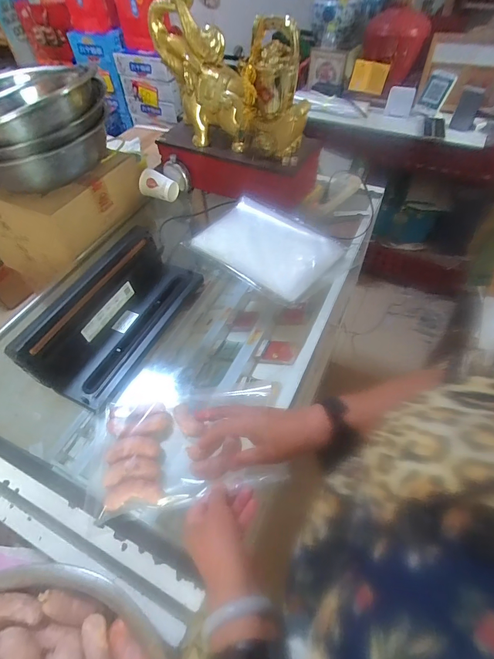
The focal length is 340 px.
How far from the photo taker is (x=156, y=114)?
6.897 ft

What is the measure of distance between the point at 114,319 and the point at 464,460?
2.016 feet

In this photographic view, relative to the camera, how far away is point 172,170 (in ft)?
2.948

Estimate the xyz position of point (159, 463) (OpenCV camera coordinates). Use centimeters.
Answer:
(-13.2, 20.2, 51.3)

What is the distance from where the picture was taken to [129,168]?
0.910m

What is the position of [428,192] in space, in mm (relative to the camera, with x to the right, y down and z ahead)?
(766, -576, 1439)

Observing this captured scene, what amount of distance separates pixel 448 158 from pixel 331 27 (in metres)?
0.722

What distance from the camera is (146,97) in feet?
6.642

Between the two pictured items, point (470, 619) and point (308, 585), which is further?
point (308, 585)

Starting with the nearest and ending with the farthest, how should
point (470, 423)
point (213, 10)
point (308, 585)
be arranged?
point (470, 423), point (308, 585), point (213, 10)

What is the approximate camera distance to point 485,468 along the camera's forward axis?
0.208m

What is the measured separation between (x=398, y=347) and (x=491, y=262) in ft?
1.868

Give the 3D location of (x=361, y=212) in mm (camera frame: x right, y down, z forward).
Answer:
(290, -295, 863)

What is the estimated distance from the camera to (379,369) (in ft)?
5.302

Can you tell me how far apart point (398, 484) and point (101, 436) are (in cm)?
79.2

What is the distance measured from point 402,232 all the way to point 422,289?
1.099ft

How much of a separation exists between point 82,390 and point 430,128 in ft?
4.888

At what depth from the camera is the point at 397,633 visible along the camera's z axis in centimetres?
17.6

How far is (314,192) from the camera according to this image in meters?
0.864

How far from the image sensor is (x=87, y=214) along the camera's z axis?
81.7 centimetres

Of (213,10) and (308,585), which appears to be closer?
(308,585)

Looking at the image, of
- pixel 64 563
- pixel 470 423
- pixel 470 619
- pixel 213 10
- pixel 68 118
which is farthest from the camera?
pixel 213 10

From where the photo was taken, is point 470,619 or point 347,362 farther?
point 347,362
